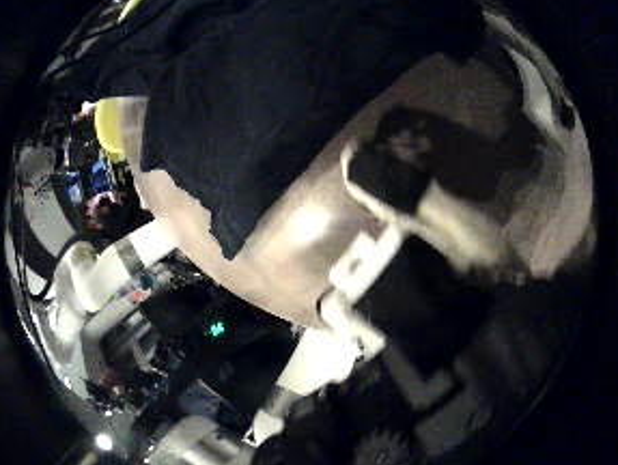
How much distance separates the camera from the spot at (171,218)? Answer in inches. The depth is 7.1 inches.
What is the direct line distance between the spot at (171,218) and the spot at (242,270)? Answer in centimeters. Looks like 14.2 centimeters.
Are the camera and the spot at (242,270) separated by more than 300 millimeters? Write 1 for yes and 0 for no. 0
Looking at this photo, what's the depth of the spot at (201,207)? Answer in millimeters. The spot at (201,207) sits about 130 millimeters away.
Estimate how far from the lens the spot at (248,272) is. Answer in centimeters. 14.7 centimeters from the camera.
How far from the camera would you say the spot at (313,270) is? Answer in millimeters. The spot at (313,270) sits about 108 millimeters away.
